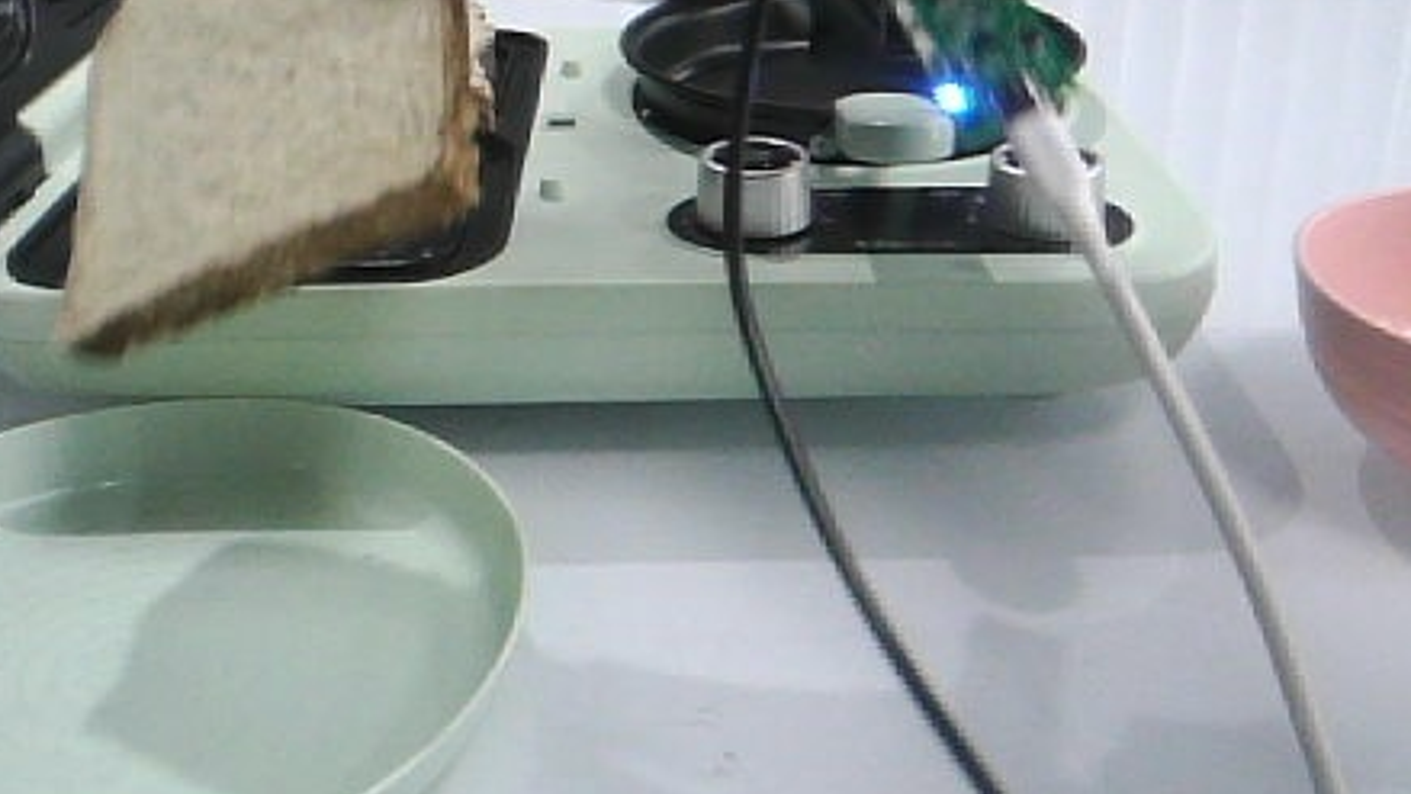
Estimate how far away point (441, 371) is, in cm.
43.0
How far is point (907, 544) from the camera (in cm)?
41.7
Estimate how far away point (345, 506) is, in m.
0.422
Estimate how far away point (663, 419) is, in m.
0.480
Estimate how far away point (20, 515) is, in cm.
41.8
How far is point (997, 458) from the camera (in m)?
0.458
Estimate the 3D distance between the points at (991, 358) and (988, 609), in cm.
7.2
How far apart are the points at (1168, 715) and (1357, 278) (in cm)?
18.5
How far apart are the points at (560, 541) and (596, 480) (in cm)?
3.0
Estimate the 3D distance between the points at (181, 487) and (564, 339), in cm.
11.2
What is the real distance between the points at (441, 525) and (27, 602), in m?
0.100
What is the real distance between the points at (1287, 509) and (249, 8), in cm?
30.2
